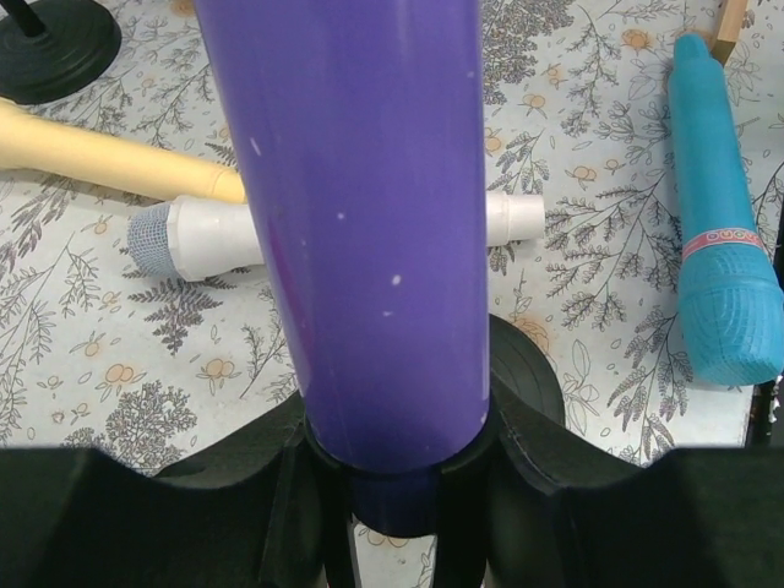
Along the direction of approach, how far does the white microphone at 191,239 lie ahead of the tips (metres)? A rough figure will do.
Roughly 0.13 metres.
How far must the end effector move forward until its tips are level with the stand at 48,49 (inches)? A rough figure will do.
13 inches in the pointing direction.
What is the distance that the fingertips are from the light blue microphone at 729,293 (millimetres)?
The gap is 172 millimetres.
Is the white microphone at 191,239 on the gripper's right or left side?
It's left for the white microphone at 191,239.
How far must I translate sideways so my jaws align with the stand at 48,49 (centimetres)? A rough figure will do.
Estimate: 28 centimetres to the left.
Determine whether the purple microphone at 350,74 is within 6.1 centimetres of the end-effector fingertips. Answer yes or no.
No
